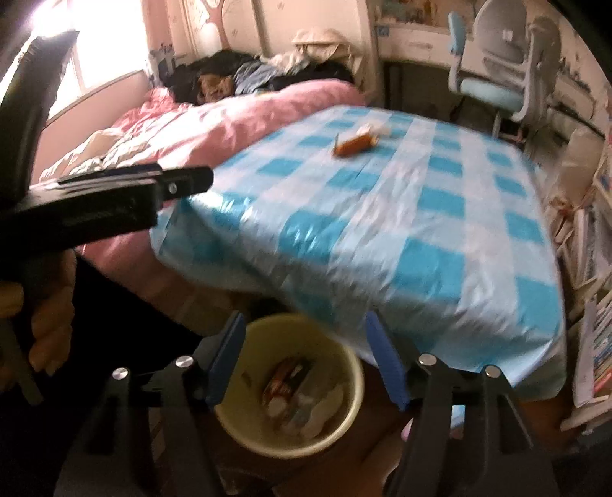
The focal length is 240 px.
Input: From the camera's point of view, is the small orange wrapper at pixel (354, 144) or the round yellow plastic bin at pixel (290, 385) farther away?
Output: The round yellow plastic bin, I'd say.
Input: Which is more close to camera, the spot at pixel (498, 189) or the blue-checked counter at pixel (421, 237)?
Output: The blue-checked counter at pixel (421, 237) is nearer the lens.
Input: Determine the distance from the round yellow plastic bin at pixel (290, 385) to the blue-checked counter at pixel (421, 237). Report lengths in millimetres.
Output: Around 393 millimetres, point to point.
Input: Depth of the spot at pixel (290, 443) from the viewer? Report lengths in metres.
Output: The depth is 0.337 metres.
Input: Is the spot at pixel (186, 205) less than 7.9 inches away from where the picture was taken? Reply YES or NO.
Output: NO.
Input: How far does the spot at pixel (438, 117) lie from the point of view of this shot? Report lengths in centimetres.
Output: Its depth is about 114.7 centimetres.
